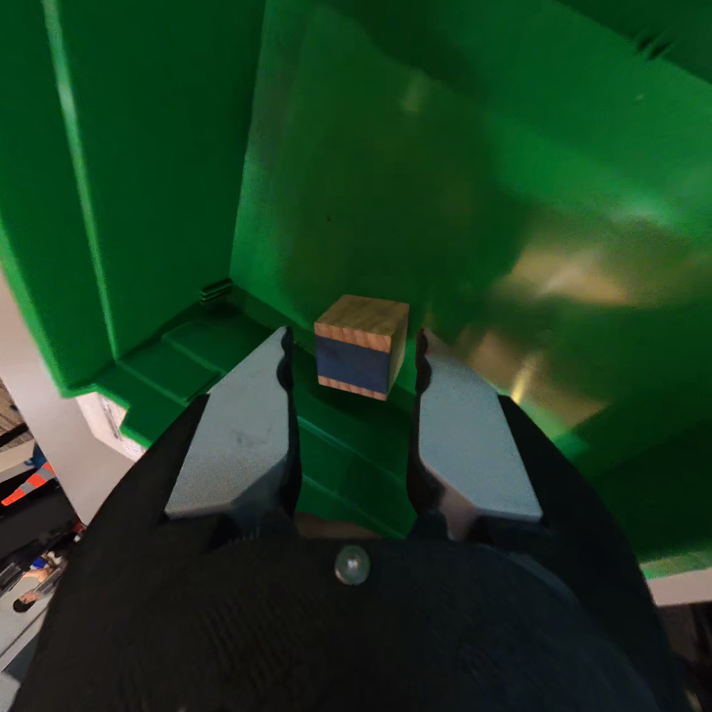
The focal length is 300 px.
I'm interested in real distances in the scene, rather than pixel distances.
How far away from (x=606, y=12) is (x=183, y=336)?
0.715 feet

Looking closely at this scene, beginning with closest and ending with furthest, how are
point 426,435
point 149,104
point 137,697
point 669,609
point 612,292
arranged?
point 137,697 → point 426,435 → point 149,104 → point 612,292 → point 669,609

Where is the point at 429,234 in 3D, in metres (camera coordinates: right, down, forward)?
(0.035, -0.058, 0.142)

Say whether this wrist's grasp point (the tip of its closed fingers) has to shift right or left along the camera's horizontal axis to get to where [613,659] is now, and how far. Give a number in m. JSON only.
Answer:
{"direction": "right", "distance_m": 0.036}

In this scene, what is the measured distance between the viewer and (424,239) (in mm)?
144

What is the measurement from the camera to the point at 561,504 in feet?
0.206

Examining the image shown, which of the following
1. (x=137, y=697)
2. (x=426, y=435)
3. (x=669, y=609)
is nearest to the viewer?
(x=137, y=697)

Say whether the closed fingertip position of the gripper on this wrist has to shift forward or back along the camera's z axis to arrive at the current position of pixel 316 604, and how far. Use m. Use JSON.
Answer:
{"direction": "back", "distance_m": 0.107}

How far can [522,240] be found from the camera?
0.130 metres

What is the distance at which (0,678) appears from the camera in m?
4.056

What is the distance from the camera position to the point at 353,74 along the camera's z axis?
12.0 centimetres

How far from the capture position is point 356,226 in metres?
0.152

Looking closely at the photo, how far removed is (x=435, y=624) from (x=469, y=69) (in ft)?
0.524

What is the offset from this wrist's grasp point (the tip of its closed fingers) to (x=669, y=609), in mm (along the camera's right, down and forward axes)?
(1394, 1141, 1175)

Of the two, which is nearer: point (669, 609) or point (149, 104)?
point (149, 104)

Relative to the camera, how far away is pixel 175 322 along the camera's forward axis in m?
0.179

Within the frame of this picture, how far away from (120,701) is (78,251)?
0.443ft

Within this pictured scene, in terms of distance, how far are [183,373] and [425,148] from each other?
0.163 meters

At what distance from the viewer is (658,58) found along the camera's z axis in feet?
0.302

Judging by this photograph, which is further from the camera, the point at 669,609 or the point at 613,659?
the point at 669,609

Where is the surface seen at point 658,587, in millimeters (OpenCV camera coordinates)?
(222, 170, 219)

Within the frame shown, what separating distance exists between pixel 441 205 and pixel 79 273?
152 mm

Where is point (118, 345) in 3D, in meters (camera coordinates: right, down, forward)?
(-0.120, -0.005, 0.151)

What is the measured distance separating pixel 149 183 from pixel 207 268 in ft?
0.202

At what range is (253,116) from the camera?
0.141 m

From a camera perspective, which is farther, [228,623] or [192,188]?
[192,188]

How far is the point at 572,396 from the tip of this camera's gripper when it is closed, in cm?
12.2
